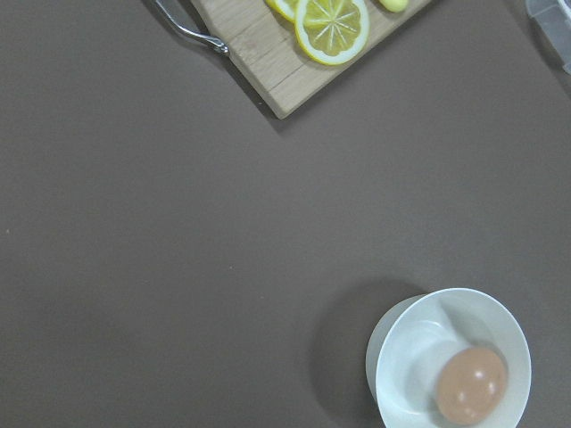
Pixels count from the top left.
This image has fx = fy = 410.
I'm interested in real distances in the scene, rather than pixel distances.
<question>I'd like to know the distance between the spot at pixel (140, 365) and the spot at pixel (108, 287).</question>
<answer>5.8 centimetres</answer>
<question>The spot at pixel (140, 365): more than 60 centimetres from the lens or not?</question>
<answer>no</answer>
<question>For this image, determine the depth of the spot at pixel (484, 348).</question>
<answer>31.3 centimetres</answer>
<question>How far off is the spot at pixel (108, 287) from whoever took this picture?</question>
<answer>28.3 centimetres</answer>
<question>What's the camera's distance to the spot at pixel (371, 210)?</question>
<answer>32.7 centimetres</answer>
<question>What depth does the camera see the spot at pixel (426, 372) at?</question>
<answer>32.3 centimetres</answer>
